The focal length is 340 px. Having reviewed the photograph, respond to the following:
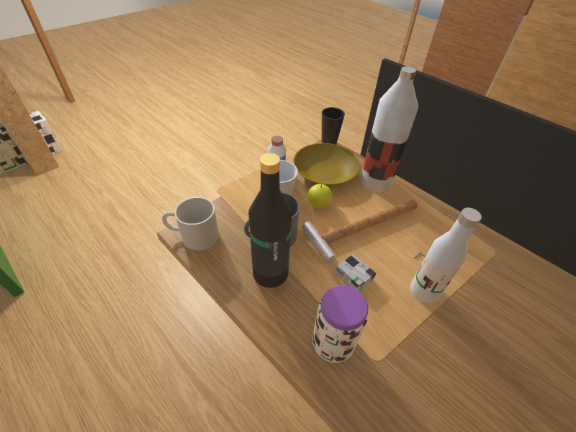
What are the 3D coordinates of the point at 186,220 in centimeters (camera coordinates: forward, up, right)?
(79.2, -1.1, -23.4)

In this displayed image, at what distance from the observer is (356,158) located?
0.961m

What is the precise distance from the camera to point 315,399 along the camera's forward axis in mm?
567

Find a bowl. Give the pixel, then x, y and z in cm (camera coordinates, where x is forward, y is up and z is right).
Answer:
[326, 163], at (99.2, 15.1, 11.2)

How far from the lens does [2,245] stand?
180.7 cm

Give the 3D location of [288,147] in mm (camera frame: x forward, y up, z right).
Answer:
(2498, 501, 3)

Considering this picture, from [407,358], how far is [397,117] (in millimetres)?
498

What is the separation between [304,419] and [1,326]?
137.0 centimetres

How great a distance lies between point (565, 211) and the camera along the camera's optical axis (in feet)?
3.076

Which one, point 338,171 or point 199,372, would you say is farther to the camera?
point 199,372

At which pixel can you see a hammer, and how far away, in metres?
(351, 229), 0.796 metres

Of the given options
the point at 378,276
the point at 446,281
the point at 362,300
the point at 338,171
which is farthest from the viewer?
the point at 338,171

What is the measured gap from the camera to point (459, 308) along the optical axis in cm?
69.1

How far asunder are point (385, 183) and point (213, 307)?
1.059m

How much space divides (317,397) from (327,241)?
1.057 ft

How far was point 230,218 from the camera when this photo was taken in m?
0.839

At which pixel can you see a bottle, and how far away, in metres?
[444,258], 0.598 metres

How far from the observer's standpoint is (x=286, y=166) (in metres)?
0.878

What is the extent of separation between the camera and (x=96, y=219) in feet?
6.421

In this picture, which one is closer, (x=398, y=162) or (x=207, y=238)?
(x=207, y=238)
